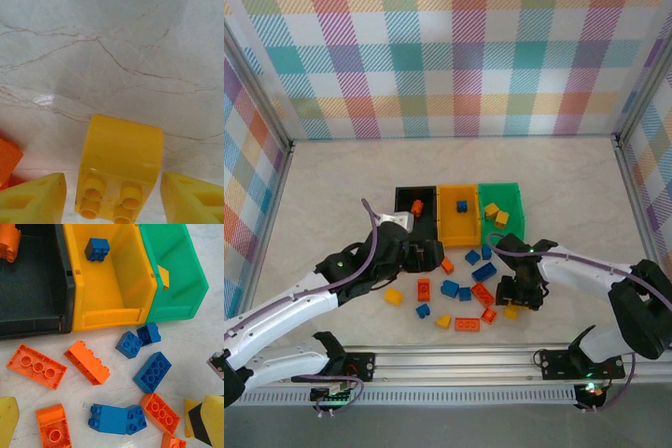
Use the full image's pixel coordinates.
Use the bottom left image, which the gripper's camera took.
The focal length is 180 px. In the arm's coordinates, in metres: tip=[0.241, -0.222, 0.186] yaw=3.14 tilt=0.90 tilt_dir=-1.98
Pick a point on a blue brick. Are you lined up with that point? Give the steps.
Blue brick: at (98, 248)
Spot straight below the gripper: (50, 403)
Gap right in the picture ≈ 0.044 m
Gap up in the picture ≈ 0.234 m
Picture right, in the arm's axes = (cos(yaw), sin(yaw)) = (cos(3.14), sin(3.14)) = (-1.000, 0.002)
Picture up, in the arm's axes = (-sin(yaw), cos(yaw)) = (-0.002, -1.000)
Move = gap right × picture right + gap up × picture up = 0.044 × (-1.000, 0.002) + 0.234 × (-0.002, -1.000) = (-0.044, -0.234) m
Goal = tip + move = (0.241, -0.222) + (-0.044, -0.234) = (0.197, -0.456) m
Distance to move = √((-0.044)² + (-0.234)²) = 0.238 m
Lined up (within 0.02 m)? 0.238 ≥ 0.02, so no
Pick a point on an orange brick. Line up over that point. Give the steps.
Orange brick: at (5, 243)
Spot straight below the gripper: (50, 403)
Gap right in the picture ≈ -0.081 m
Gap up in the picture ≈ 0.192 m
Picture right, in the arm's axes = (cos(yaw), sin(yaw)) = (cos(3.14), sin(3.14)) = (-1.000, 0.002)
Picture up, in the arm's axes = (-sin(yaw), cos(yaw)) = (-0.002, -1.000)
Move = gap right × picture right + gap up × picture up = -0.081 × (-1.000, 0.002) + 0.192 × (-0.002, -1.000) = (0.081, -0.192) m
Goal = tip + move = (0.241, -0.222) + (0.081, -0.192) = (0.322, -0.414) m
Distance to move = √(0.081² + (-0.192)²) = 0.208 m
Lined up already (within 0.02 m)? 0.208 ≥ 0.02, so no
